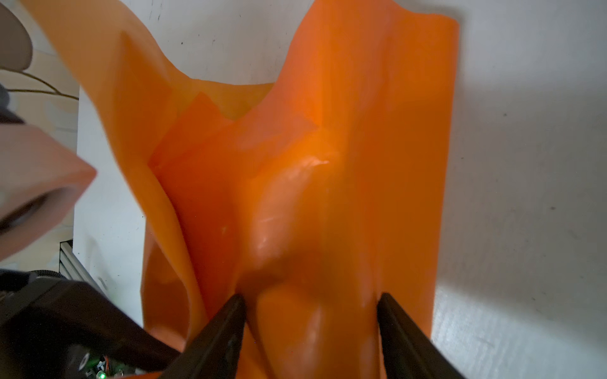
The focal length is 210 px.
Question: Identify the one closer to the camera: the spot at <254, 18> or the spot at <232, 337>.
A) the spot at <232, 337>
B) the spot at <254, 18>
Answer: A) the spot at <232, 337>

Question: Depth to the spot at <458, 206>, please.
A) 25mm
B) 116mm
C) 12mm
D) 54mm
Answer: B) 116mm

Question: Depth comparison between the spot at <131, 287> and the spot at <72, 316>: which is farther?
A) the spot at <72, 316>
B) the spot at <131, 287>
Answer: B) the spot at <131, 287>

